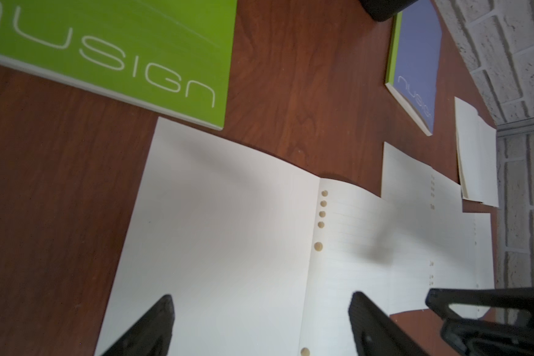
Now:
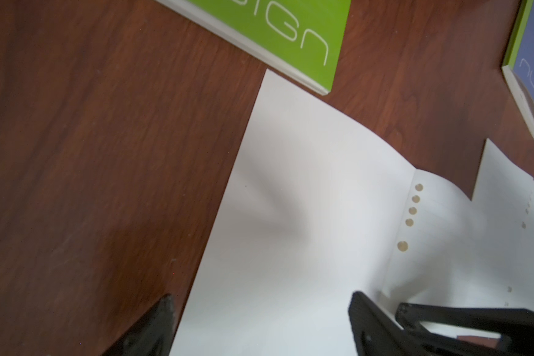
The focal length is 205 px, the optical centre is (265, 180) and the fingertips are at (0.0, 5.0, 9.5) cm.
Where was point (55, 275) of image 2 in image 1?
out of view
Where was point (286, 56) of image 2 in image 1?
[171, 105]
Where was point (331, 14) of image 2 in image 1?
[213, 65]
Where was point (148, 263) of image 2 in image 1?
[48, 315]
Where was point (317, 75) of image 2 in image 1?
[206, 116]
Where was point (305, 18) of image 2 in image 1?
[187, 72]
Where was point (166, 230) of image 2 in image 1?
[66, 279]
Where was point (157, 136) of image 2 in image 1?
[46, 193]
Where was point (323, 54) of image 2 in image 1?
[210, 98]
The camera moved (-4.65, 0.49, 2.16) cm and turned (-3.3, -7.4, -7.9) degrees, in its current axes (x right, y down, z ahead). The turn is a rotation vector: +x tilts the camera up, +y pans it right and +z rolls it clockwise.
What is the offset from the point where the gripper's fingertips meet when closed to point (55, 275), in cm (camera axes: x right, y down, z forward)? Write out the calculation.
Same point in image 1: out of view, so can't triangulate
Estimated depth ≈ 8.5 cm
Right of the camera ≈ -8.8 cm
Down from the camera ≈ 3.7 cm
Offset = (right, down, depth) − fingertips = (-8.8, 3.7, 8.5) − (0.0, 5.0, 9.5) = (-8.8, -1.3, -1.0) cm
If I closed now, would that point be between the fingertips? no
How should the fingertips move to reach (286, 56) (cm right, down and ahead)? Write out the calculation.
Same point in image 1: (171, 105)
Lens distortion: small
Corrected for the turn = (171, 105) rotated by (3.3, 7.4, 7.9) degrees = (211, 85)
Shift in x = 211 − 286 = -75 px
Pixels from centre = 211 − 265 = -54 px
Depth = (focal length × move right − pixels from centre × move ahead) ÷ shift = (205 × (-4.65) − (-54) × 2.16) ÷ (-75) = (-953.25 − (-116.64)) ÷ (-75) = -836.61 ÷ (-75) = 11.2 cm
Right of the camera ≈ 1.1 cm
Down from the camera ≈ -6.4 cm
Offset = (right, down, depth) − fingertips = (1.1, -6.4, 11.2) − (0.0, 5.0, 9.5) = (1.1, -11.4, 1.7) cm
If I closed now, would that point be between the fingertips? no
